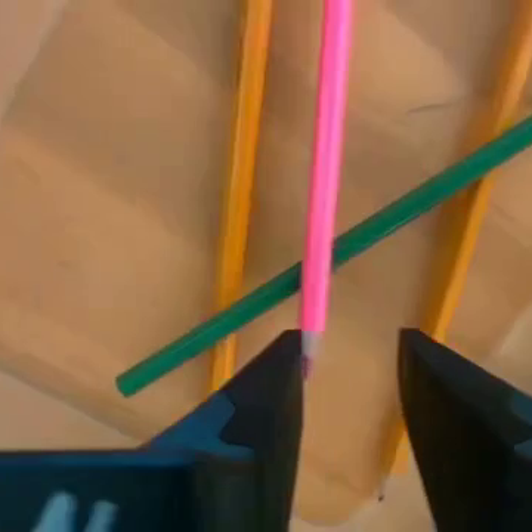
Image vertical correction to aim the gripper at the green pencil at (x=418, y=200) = up
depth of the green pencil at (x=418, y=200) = 14.5 centimetres
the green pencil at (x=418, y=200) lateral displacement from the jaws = 2.2 centimetres right
